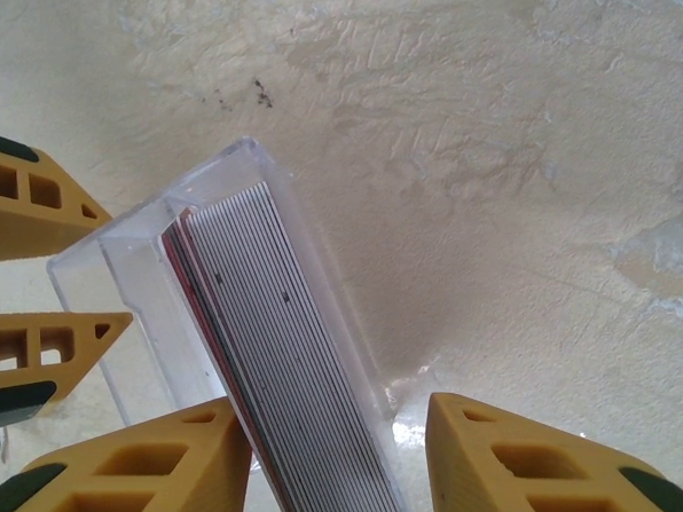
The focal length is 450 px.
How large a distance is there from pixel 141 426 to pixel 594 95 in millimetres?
146

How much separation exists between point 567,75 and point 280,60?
3.76 inches

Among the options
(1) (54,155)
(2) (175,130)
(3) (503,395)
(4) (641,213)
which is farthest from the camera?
(1) (54,155)

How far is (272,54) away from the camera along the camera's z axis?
0.532 feet

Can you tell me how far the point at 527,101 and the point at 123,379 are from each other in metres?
0.20

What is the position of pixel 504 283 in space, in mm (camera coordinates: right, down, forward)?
(54, 9, 151)

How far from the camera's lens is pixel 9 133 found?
0.21 m

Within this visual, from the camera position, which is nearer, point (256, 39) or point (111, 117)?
point (256, 39)

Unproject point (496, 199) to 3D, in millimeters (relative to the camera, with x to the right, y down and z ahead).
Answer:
(51, -18, 147)

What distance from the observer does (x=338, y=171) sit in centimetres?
16.2

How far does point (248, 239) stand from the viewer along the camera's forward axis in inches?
3.35

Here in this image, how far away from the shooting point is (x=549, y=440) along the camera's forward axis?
7.2 centimetres

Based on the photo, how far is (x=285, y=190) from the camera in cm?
16.9

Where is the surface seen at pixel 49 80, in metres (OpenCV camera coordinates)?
(-0.128, -0.077, 0.195)

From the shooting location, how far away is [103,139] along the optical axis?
0.19 m

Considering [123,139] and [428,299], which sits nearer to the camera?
[428,299]

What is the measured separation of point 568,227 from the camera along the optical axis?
14.2cm

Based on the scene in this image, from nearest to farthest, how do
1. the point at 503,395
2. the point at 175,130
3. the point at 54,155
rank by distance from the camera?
the point at 503,395 < the point at 175,130 < the point at 54,155

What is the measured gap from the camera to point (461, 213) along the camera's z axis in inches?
5.96

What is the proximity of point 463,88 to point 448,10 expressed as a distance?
0.03 metres

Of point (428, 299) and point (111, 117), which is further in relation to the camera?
point (111, 117)

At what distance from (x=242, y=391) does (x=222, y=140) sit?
115mm

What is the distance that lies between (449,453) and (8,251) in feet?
0.52
